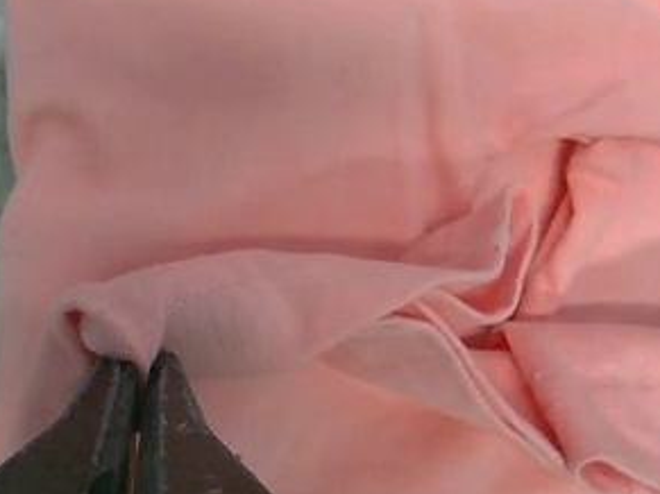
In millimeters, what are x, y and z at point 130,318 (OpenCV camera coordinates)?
(-33, 12, 144)

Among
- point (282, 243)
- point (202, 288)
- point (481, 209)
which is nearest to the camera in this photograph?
point (202, 288)

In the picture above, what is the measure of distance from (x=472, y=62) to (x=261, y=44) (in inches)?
2.06

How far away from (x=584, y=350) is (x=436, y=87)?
7.0 centimetres

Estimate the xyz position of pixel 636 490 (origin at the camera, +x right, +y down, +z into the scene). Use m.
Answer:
(0.068, 0.056, 0.213)

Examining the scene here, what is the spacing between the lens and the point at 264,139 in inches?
7.49

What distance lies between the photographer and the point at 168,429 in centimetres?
10.4

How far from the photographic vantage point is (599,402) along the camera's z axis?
209 millimetres

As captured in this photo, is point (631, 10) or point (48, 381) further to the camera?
point (631, 10)

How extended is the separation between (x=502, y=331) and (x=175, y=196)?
8.7 cm

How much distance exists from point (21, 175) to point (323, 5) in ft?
0.239

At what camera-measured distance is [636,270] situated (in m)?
0.255

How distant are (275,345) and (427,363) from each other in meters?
0.038

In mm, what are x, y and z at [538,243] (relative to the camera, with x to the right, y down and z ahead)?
(51, -1, 233)

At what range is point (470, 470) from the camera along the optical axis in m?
0.216

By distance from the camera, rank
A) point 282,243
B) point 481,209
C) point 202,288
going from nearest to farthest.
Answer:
point 202,288, point 282,243, point 481,209

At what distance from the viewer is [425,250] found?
0.212 metres

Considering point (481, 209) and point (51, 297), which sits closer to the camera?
point (51, 297)

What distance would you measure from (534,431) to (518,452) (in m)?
0.019

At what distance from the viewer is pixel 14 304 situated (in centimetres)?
17.4

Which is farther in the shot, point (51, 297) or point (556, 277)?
point (556, 277)

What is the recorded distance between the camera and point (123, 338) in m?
0.139

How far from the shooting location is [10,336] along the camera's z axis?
0.576ft
